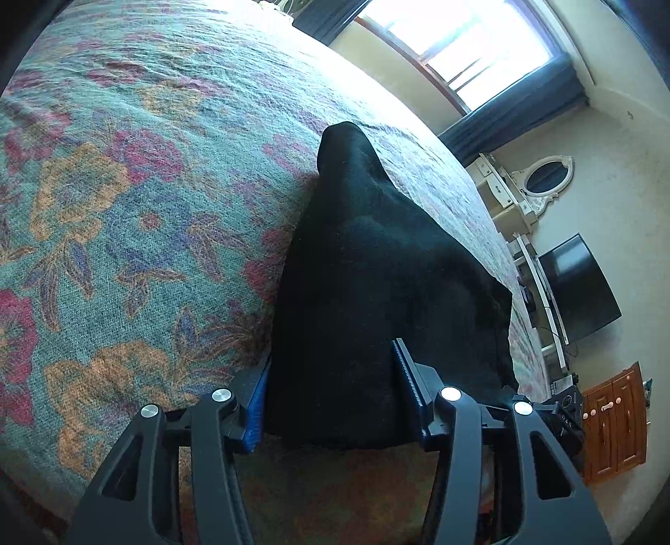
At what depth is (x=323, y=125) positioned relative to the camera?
0.913ft

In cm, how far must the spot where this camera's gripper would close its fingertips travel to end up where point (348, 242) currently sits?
5.5

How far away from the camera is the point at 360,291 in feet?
0.404

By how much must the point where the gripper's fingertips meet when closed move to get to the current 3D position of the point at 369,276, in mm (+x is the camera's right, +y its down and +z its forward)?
(18, -37, 2)

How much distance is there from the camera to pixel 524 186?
83.19 inches

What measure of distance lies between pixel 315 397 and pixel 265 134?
201 mm

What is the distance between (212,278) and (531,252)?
2447 millimetres

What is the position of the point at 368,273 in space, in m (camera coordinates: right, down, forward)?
(0.017, -0.004, 0.133)

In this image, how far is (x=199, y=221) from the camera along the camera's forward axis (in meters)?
0.109

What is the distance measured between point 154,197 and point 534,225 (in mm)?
2817

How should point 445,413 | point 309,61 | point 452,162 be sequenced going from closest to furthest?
point 445,413 < point 309,61 < point 452,162

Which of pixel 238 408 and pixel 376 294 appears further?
pixel 376 294

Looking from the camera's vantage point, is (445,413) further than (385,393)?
No

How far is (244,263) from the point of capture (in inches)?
4.61

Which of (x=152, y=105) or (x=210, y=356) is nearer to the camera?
(x=210, y=356)

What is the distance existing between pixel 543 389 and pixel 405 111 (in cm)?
131.7

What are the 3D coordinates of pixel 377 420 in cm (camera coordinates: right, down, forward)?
(1.7, 5.6, 9.1)

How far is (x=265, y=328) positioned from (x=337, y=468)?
0.263 ft

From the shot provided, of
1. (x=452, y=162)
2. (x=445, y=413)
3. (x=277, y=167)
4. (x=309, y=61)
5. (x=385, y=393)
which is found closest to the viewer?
(x=445, y=413)

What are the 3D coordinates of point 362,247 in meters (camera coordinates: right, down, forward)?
(0.015, -0.018, 0.139)

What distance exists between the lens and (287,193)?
0.540 feet

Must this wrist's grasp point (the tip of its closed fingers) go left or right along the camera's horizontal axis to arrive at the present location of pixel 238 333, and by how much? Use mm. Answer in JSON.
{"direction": "left", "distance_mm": 40}

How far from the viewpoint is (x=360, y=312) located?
0.117 m

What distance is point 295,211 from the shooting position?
6.31 inches

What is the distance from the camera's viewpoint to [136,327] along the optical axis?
0.071 metres

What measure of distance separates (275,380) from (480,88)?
11.308 ft

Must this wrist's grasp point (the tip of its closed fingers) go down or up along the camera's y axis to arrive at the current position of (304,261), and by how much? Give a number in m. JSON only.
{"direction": "up", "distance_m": 0.044}
